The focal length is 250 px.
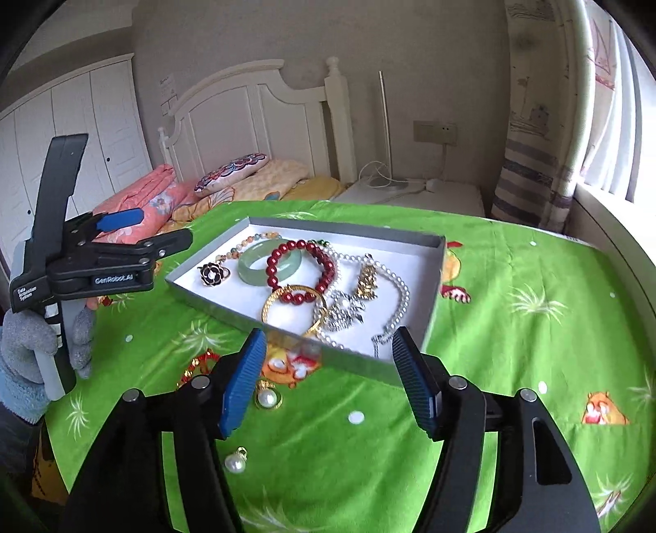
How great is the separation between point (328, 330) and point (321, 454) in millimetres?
103

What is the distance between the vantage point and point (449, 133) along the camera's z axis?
80.2 cm

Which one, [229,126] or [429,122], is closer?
[429,122]

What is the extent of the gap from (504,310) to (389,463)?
0.171 m

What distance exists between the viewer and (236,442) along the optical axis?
0.457 feet

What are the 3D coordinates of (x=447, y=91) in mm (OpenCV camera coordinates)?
(444, -680, 701)

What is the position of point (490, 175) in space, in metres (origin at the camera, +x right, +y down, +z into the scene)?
(0.647, -0.384, 0.814)

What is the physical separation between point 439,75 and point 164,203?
1351 mm

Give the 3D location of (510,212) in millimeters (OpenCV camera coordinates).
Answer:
(511, -167, 568)

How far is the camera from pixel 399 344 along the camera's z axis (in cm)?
10.7

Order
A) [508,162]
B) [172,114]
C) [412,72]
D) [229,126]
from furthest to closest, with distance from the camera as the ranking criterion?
[172,114] > [229,126] > [412,72] > [508,162]

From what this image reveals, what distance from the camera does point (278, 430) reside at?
146 millimetres

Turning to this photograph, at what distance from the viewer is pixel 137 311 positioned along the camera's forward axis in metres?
0.271

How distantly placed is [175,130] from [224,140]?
0.564 metres

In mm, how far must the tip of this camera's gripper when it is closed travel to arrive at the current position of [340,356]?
45

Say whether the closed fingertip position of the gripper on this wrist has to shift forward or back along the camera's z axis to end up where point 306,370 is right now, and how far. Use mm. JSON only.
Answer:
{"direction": "forward", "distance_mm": 57}

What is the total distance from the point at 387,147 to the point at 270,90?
63.7cm

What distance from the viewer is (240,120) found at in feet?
3.669

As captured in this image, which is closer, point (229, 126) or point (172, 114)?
point (229, 126)

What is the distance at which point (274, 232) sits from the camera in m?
0.366

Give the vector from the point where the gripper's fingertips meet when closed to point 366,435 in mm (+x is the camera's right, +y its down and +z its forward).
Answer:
(23, 70, 8)

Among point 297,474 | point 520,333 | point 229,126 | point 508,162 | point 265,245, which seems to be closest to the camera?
point 297,474

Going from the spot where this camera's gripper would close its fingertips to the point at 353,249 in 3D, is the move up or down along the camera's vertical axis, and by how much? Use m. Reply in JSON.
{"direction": "up", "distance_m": 0.063}

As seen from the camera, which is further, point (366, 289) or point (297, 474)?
point (366, 289)

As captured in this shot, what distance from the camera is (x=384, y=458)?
12.2 cm

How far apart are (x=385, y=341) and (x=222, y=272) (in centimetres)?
20.3

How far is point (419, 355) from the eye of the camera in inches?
3.55
